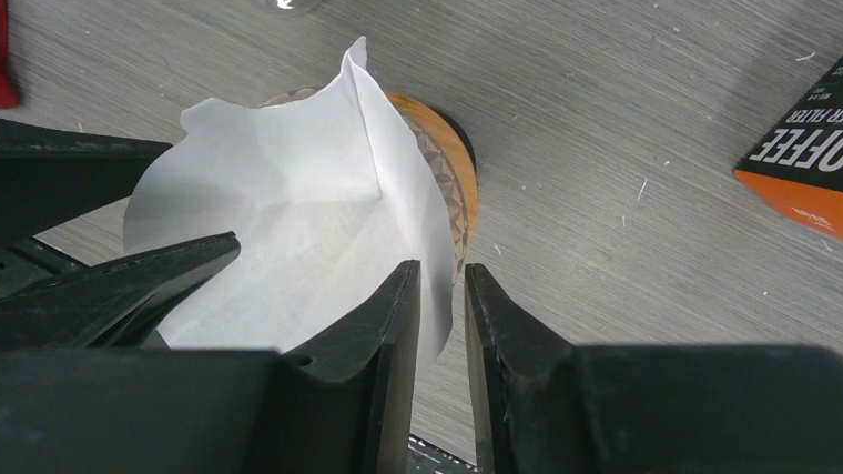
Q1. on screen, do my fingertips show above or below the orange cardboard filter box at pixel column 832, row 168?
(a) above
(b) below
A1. b

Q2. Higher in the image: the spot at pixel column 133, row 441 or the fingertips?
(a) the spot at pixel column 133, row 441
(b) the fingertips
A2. b

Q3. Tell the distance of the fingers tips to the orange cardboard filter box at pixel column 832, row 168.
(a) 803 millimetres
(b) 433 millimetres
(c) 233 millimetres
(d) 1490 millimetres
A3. c

